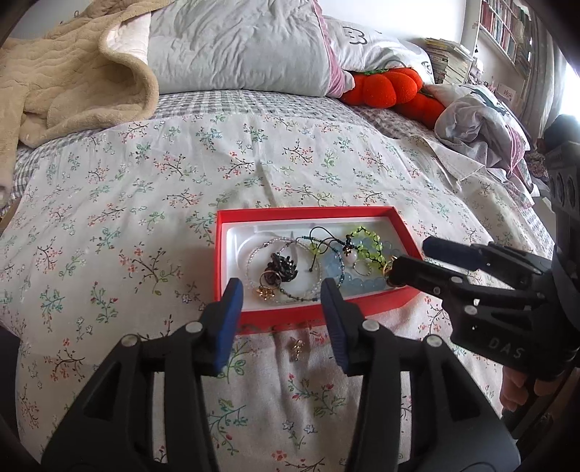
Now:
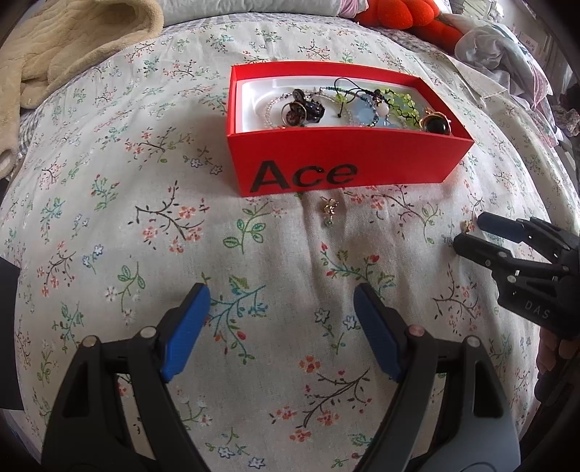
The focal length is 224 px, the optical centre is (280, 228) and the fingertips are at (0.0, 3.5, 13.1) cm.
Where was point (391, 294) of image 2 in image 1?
[342, 410]
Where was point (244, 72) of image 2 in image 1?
[229, 215]
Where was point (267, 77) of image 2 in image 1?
[250, 221]
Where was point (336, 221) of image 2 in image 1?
[301, 357]
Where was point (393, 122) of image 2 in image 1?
[360, 269]
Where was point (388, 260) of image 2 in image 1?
[340, 387]
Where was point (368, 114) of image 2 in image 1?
[336, 268]
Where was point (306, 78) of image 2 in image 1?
[285, 224]
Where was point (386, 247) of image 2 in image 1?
[340, 377]
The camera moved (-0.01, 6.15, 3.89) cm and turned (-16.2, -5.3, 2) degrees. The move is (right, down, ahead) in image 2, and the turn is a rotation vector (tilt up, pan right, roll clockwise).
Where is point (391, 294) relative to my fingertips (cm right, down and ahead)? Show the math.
Same point in image 1: (342, 410)
Lens distortion: too large to triangulate
Depth ≈ 11.7 cm
Right of the camera ≈ 6.6 cm
Down from the camera ≈ 3.9 cm
From the fingertips = (right, down, depth) - fingertips = (6.6, 3.9, 11.7) - (0.0, 3.5, 13.1) = (6.6, 0.4, -1.4) cm
Would the fingertips close on that exact spot? no
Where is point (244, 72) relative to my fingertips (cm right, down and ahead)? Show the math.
Same point in image 1: (229, 215)
Lens distortion: too large to triangulate
Depth ≈ 14.4 cm
Right of the camera ≈ -2.9 cm
Down from the camera ≈ -12.4 cm
From the fingertips = (right, down, depth) - fingertips = (-2.9, -12.4, 14.4) - (0.0, 3.5, 13.1) = (-2.9, -15.9, 1.3) cm
Would the fingertips close on that exact spot? no
